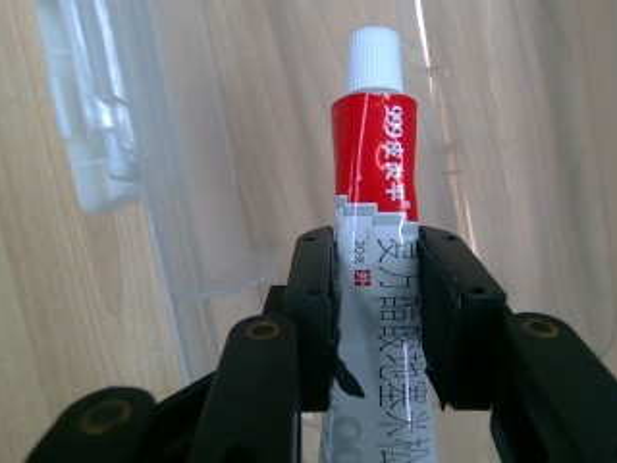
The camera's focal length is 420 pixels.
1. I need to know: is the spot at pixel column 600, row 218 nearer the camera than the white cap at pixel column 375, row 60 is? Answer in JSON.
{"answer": false}
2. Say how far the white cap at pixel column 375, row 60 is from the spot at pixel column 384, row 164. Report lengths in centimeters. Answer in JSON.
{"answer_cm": 3}
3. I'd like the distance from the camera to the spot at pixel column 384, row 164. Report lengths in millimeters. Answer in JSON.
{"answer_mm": 98}
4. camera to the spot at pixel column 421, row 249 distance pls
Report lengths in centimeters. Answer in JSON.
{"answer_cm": 9}
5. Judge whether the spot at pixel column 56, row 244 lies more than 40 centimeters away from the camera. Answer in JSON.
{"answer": false}
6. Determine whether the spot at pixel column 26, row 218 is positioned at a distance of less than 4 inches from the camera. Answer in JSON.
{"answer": false}
